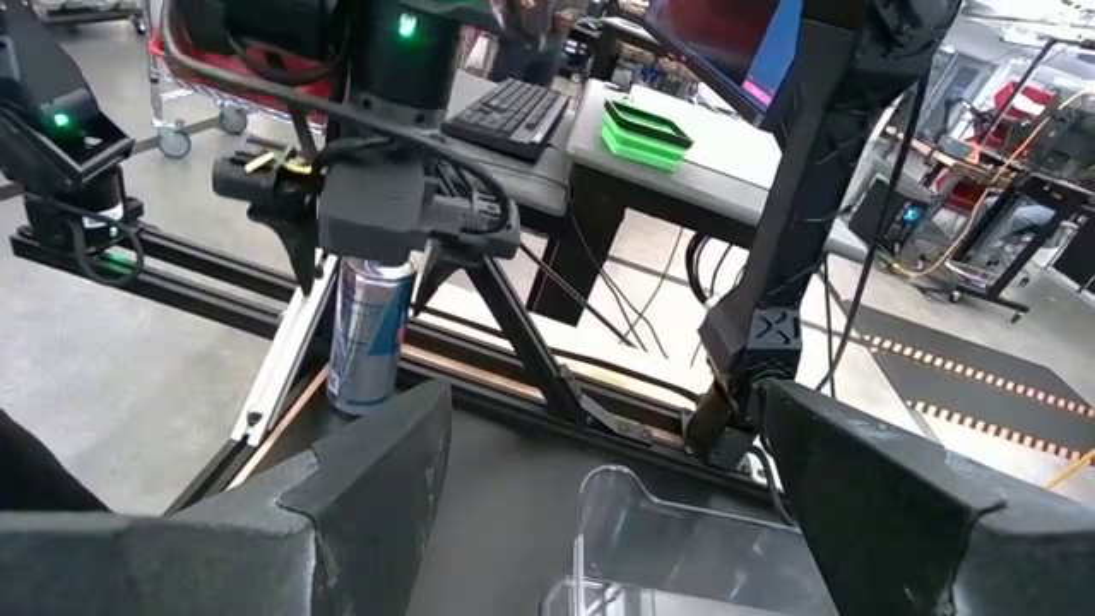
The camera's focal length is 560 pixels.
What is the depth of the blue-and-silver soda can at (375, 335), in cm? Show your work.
Actual size: about 4.9 cm
Edge pixels: (335, 330), (403, 339)
Size in pixels = sqrt((403 - 335)^2 + (339 - 330)^2) = 69 px
Distance = focal length * actual size / size in pixels = 560 * 4.9 / 69 = 39.8 cm
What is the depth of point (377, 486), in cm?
7.3
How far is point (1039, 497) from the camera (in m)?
0.063
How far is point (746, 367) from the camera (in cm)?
44.5
